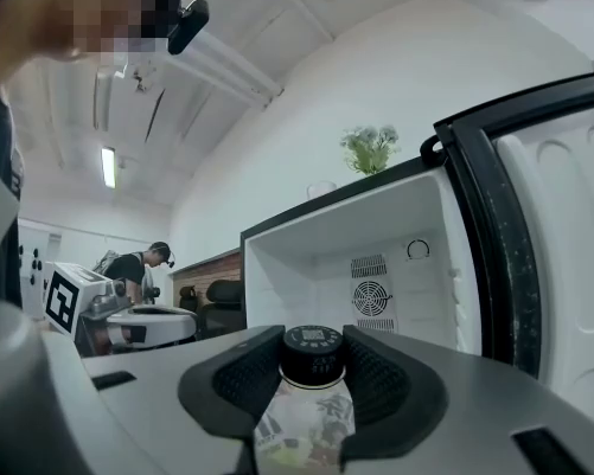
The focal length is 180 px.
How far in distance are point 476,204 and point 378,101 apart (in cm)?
96.9

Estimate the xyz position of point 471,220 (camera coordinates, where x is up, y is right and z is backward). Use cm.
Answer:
(1.6, 16.0, -12.0)

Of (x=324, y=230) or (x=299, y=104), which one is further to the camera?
(x=299, y=104)

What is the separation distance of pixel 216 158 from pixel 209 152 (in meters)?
0.449

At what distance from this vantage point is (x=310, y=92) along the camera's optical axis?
112.0 cm

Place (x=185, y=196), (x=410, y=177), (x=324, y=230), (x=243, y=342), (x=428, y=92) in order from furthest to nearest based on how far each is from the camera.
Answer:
(x=185, y=196), (x=428, y=92), (x=324, y=230), (x=410, y=177), (x=243, y=342)

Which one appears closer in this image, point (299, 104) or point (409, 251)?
point (409, 251)

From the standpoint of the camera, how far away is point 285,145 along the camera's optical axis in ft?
3.933

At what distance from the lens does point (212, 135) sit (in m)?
2.210

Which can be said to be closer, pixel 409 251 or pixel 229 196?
pixel 409 251

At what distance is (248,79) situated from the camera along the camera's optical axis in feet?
4.394

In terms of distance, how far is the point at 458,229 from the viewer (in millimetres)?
136

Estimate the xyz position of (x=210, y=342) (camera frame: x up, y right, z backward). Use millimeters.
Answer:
(-54, -46, -81)

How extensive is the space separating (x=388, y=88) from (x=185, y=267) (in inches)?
120.16

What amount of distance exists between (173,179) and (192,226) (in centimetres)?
139.5

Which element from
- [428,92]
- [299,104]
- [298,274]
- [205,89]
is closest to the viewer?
[298,274]

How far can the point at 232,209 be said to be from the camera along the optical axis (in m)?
1.595

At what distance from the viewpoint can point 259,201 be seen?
4.299 ft

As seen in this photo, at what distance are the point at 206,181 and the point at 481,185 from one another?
271.5cm

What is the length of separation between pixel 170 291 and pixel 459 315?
163.92 inches

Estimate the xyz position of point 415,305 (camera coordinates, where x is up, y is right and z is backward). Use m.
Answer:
(-0.145, 0.247, -0.314)

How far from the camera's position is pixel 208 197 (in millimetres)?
2151

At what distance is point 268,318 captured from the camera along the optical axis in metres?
0.380
